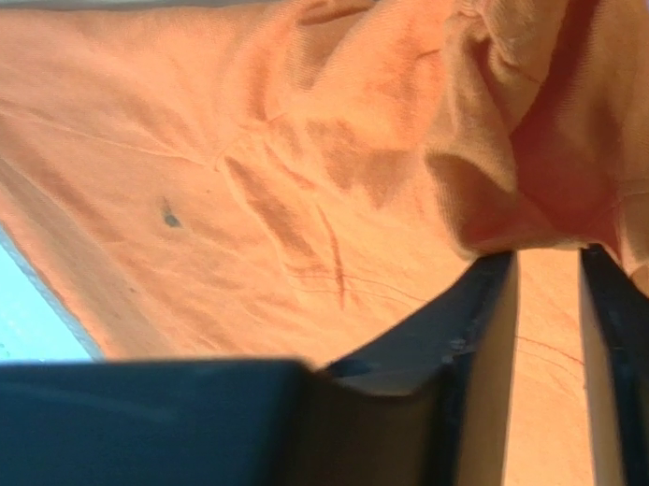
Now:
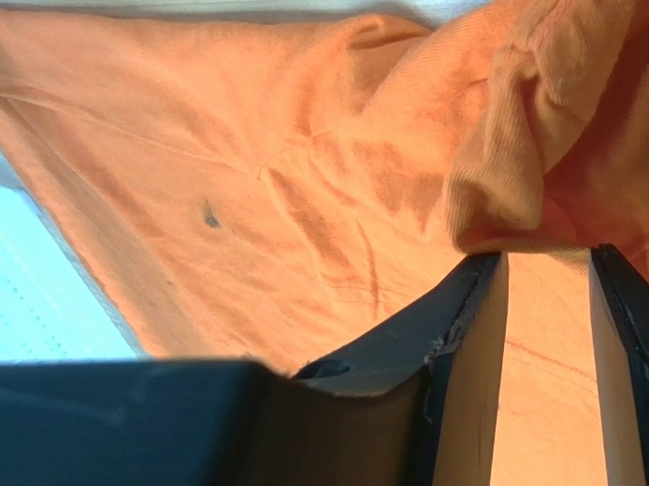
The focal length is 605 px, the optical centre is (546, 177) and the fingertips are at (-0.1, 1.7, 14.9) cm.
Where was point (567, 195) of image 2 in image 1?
[520, 157]
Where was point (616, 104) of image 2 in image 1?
[567, 60]
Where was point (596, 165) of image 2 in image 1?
[553, 124]
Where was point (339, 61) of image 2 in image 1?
[289, 38]
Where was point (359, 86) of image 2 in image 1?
[309, 62]
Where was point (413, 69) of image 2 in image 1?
[360, 39]
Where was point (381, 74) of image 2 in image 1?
[330, 48]
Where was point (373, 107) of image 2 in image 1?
[323, 81]
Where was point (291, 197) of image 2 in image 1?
[249, 186]
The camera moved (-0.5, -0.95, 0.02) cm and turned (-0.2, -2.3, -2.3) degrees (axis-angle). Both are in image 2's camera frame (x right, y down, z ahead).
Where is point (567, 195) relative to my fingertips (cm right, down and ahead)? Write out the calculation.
Match in image 1: (520, 157)
Lens distortion: small
Without the rotation = (520, 157) rotated by (0.2, 2.3, 2.3) degrees = (545, 154)
Shift in y = 154 - 195 = -41 px
Pixels from centre = 154 - 177 = -23 px
Depth = (focal length × move down - pixels from centre × move ahead) / shift = (605 × (-0.95) - (-23) × 0.02) / (-41) = (-574.75 - (-0.46)) / (-41) = -574.29 / (-41) = 14.0 cm
Right of the camera = (x - centre x) × depth / focal length = (567 - 546) × 14.0 / 605 = 0.5 cm
Down from the camera = (y - centre y) × depth / focal length = (195 - 177) × 14.0 / 605 = 0.4 cm
Offset = (right, down, depth) - fingertips = (0.5, 0.4, 14.0) - (-0.1, 1.7, 14.9) = (0.6, -1.3, -0.9) cm
Between the fingers? maybe
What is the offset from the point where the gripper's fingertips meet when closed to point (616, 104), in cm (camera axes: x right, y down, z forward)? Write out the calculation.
Match in image 1: (567, 60)
Lens distortion: small
Without the rotation = (567, 60) rotated by (0.2, 2.3, 2.3) degrees = (596, 59)
Shift in y = 59 - 104 = -45 px
Pixels from centre = 59 - 177 = -118 px
Depth = (focal length × move down - pixels from centre × move ahead) / shift = (605 × (-0.95) - (-118) × 0.02) / (-45) = (-574.75 - (-2.36)) / (-45) = -572.39 / (-45) = 12.7 cm
Right of the camera = (x - centre x) × depth / focal length = (616 - 546) × 12.7 / 605 = 1.5 cm
Down from the camera = (y - centre y) × depth / focal length = (104 - 177) × 12.7 / 605 = -1.5 cm
Offset = (right, down, depth) - fingertips = (1.5, -1.5, 12.7) - (-0.1, 1.7, 14.9) = (1.6, -3.2, -2.2) cm
Between the fingers? no
